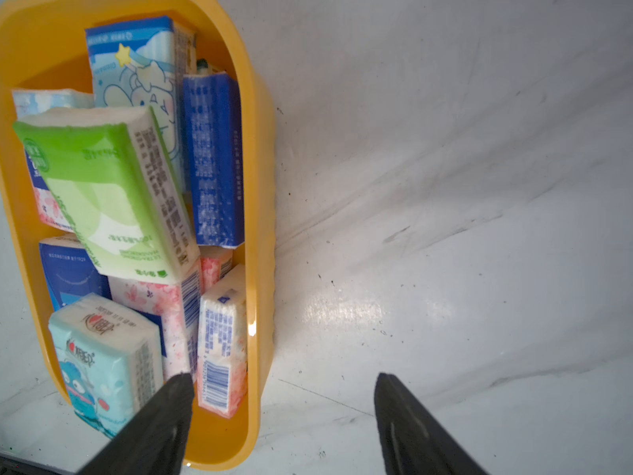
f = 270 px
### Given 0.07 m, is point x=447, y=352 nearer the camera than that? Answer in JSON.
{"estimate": false}

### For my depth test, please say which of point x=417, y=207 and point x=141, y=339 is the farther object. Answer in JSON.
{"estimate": "point x=417, y=207"}

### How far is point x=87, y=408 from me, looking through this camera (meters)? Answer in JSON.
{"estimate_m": 0.135}

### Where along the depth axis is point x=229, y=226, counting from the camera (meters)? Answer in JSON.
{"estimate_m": 0.127}

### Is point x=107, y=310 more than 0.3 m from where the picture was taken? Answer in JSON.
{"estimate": false}

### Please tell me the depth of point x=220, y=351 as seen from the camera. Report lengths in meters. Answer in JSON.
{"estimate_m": 0.146}

